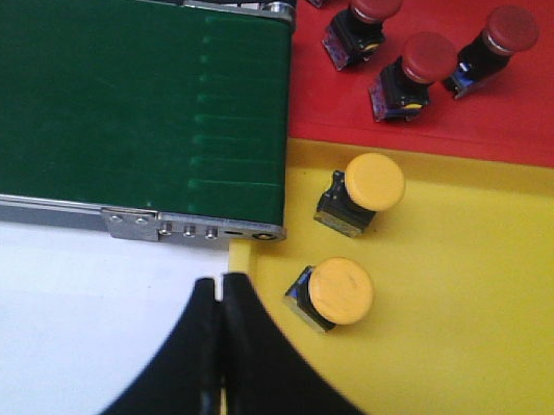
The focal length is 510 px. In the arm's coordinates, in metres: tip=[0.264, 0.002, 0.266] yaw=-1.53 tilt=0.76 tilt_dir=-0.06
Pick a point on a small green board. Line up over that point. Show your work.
Small green board: at (57, 99)
Spot straight below the gripper: (195, 366)
Offset right in the image ≈ -0.089 m
Offset up in the image ≈ 0.156 m
Image right, in the arm's axes = (cos(yaw), sin(yaw)) = (cos(-1.53), sin(-1.53)) = (0.041, -0.999)
Image up, in the arm's axes = (-sin(yaw), cos(yaw)) = (0.999, 0.041)
Move = offset right × image right + offset up × image up = -0.089 × (0.041, -0.999) + 0.156 × (0.999, 0.041) = (0.152, 0.095) m
Goal = tip + move = (0.264, 0.002) + (0.152, 0.095) = (0.416, 0.097) m
Length of the move = √(0.152² + 0.095²) = 0.179 m
Already lined up (within 0.02 m)? 0.179 ≥ 0.02, so no
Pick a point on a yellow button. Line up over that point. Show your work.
Yellow button: at (374, 178)
Spot straight below the gripper: (195, 366)
Offset right in the image ≈ 0.108 m
Offset up in the image ≈ 0.105 m
Image right, in the arm's axes = (cos(yaw), sin(yaw)) = (cos(-1.53), sin(-1.53)) = (0.041, -0.999)
Image up, in the arm's axes = (-sin(yaw), cos(yaw)) = (0.999, 0.041)
Move = offset right × image right + offset up × image up = 0.108 × (0.041, -0.999) + 0.105 × (0.999, 0.041) = (0.109, -0.104) m
Goal = tip + move = (0.264, 0.002) + (0.109, -0.104) = (0.373, -0.102) m
Length of the move = √(0.109² + (-0.104)²) = 0.151 m
Already lined up (within 0.02 m)? 0.151 ≥ 0.02, so no
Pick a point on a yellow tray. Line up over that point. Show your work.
Yellow tray: at (448, 357)
Spot straight below the gripper: (195, 366)
Offset right in the image ≈ 0.175 m
Offset up in the image ≈ 0.004 m
Image right, in the arm's axes = (cos(yaw), sin(yaw)) = (cos(-1.53), sin(-1.53)) = (0.041, -0.999)
Image up, in the arm's axes = (-sin(yaw), cos(yaw)) = (0.999, 0.041)
Move = offset right × image right + offset up × image up = 0.175 × (0.041, -0.999) + 0.004 × (0.999, 0.041) = (0.011, -0.175) m
Goal = tip + move = (0.264, 0.002) + (0.011, -0.175) = (0.275, -0.173) m
Length of the move = √(0.011² + (-0.175)²) = 0.175 m
Already lined up (within 0.02 m)? 0.175 ≥ 0.02, so no
